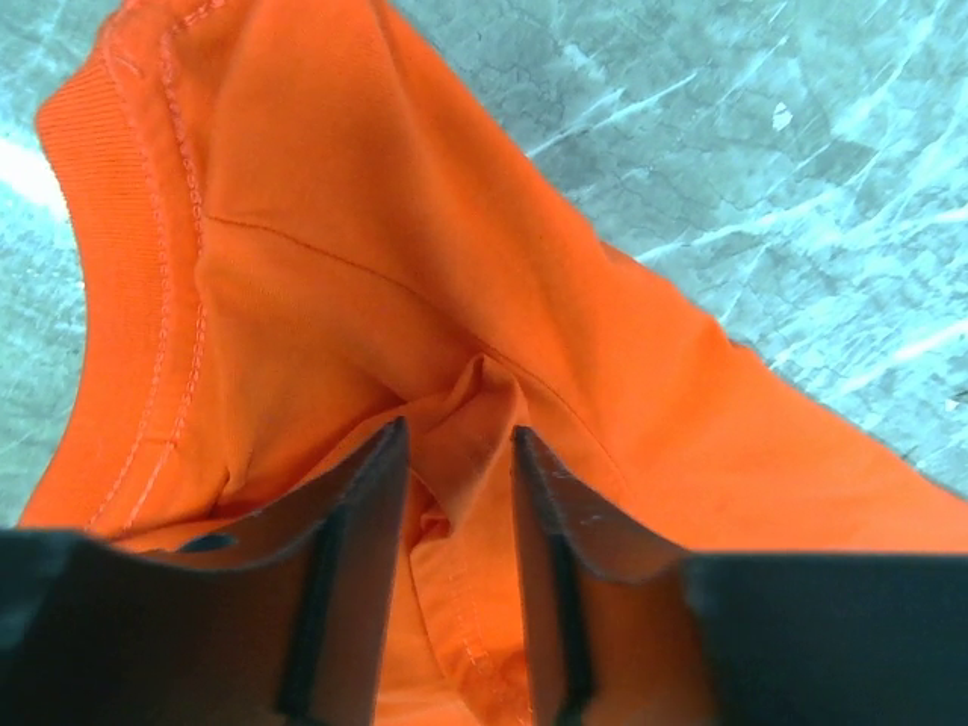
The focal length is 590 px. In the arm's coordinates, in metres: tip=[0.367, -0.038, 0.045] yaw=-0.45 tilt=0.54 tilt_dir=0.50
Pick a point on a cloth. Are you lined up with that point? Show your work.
Cloth: pixel (324, 250)
Where the gripper would land: (439, 402)
Gap right in the picture ≈ -0.026 m
Gap up in the picture ≈ 0.043 m
Picture right, in the arm's axes = (cos(yaw), sin(yaw)) = (cos(-0.45), sin(-0.45)) = (0.900, -0.435)
Picture up, in the arm's axes = (-sin(yaw), cos(yaw)) = (0.435, 0.900)
Move = gap right × picture right + gap up × picture up = -0.026 × (0.900, -0.435) + 0.043 × (0.435, 0.900) = (-0.005, 0.050) m
Goal = tip + move = (0.367, -0.038) + (-0.005, 0.050) = (0.362, 0.012) m
Length of the move = √((-0.005)² + 0.050²) = 0.050 m
Lined up (within 0.02 m)? 0.050 ≥ 0.02, so no
